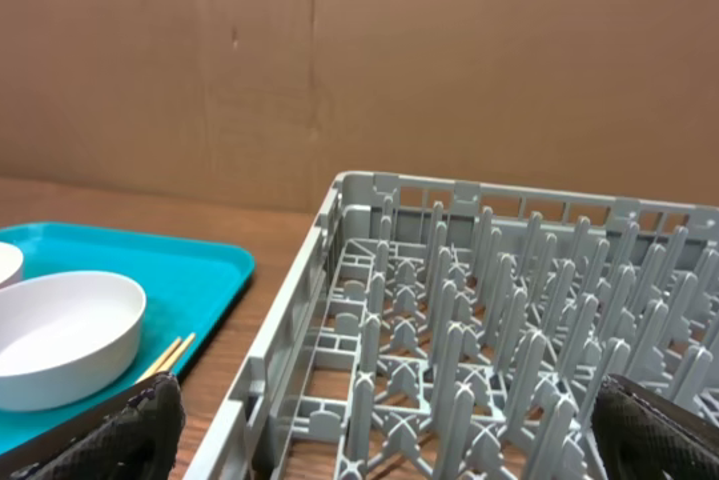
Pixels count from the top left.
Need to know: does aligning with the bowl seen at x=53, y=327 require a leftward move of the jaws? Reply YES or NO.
YES
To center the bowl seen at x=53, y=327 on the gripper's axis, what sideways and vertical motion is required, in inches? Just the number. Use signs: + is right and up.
[-10.7, -5.5]
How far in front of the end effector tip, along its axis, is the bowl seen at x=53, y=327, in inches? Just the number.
8.3
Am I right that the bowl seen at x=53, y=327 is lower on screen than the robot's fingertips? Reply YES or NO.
NO
